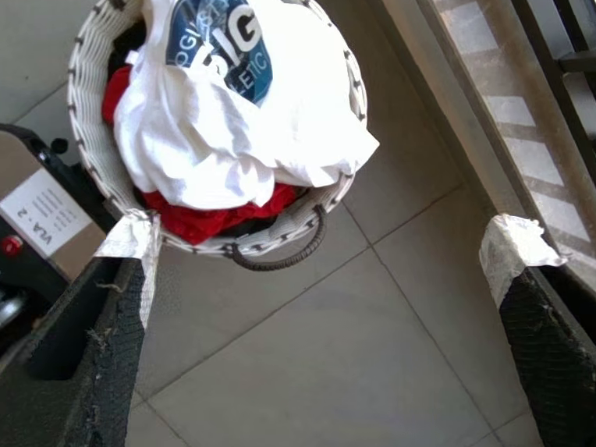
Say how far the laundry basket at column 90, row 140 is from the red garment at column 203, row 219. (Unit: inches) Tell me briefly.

Just about 7.3 inches.

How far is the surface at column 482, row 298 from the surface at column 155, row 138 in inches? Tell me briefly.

Close to 35.2 inches.

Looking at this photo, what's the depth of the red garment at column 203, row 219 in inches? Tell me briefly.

26.3 inches.

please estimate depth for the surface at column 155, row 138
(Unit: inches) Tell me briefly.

Roughly 23.4 inches from the viewpoint.

